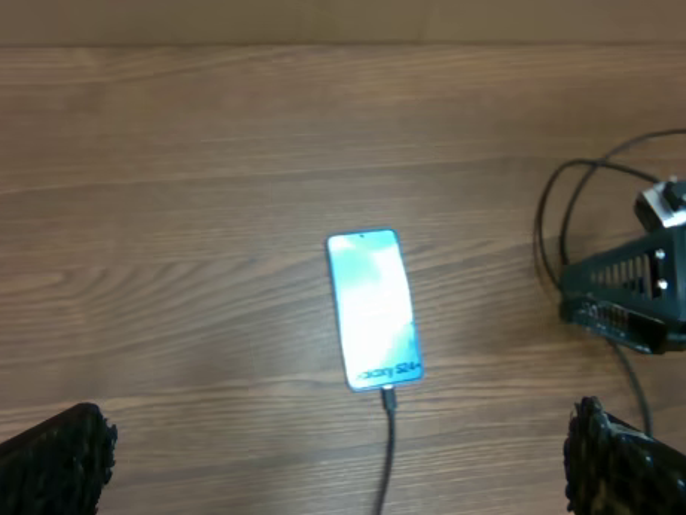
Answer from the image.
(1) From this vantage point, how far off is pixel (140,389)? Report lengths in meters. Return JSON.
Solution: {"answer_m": 0.449}
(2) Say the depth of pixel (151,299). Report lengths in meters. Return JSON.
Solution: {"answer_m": 0.471}
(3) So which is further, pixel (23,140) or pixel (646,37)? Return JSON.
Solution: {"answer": "pixel (646,37)"}
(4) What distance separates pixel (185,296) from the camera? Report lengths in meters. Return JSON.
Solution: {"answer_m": 0.476}
